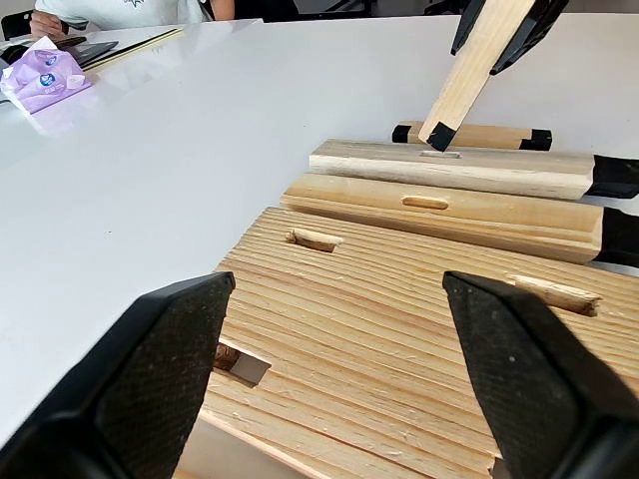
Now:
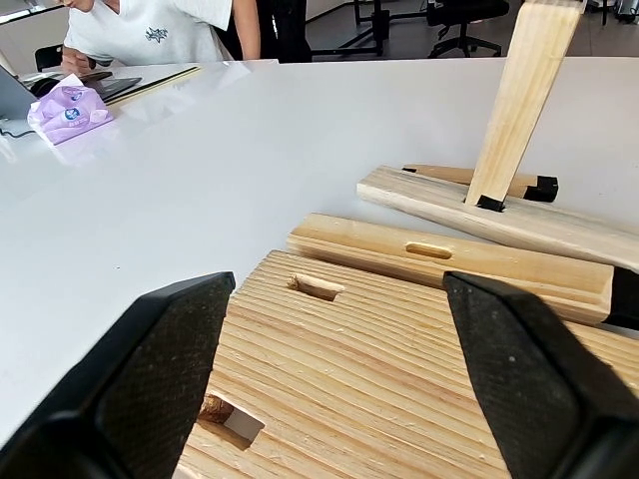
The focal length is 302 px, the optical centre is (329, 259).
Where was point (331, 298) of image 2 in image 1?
[330, 250]
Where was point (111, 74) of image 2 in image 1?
[85, 39]
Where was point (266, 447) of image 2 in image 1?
[274, 384]
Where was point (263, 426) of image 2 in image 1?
[269, 366]
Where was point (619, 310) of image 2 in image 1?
[610, 247]
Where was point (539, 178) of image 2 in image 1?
[533, 131]
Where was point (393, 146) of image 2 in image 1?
[387, 104]
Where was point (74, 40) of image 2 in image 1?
[46, 3]
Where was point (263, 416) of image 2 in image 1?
[269, 357]
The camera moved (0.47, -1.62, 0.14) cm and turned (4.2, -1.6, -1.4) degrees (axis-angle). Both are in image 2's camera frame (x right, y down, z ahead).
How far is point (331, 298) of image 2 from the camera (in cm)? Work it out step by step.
Same point in image 1: (330, 250)
Lens distortion: small
Corrected for the turn = (330, 250) rotated by (-4.2, 1.6, 1.4) degrees = (338, 272)
Disparity in y = 272 - 298 = -26 px
Pixels from centre = 272 - 259 = 13 px
Depth = (focal length × move down - pixels from centre × move ahead) / disparity = (302 × (-1.62) - 13 × 0.14) / (-26) = (-489.24 - 1.82) / (-26) = -491.06 / (-26) = 18.9 cm
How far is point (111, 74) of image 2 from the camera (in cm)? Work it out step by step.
Same point in image 1: (85, 39)
Lens distortion: small
Corrected for the turn = (85, 39) rotated by (-4.2, 1.6, 1.4) degrees = (115, 70)
Disparity in x = 115 - 111 = 4 px, too small to triangulate
Depth ≈ 91.8 cm
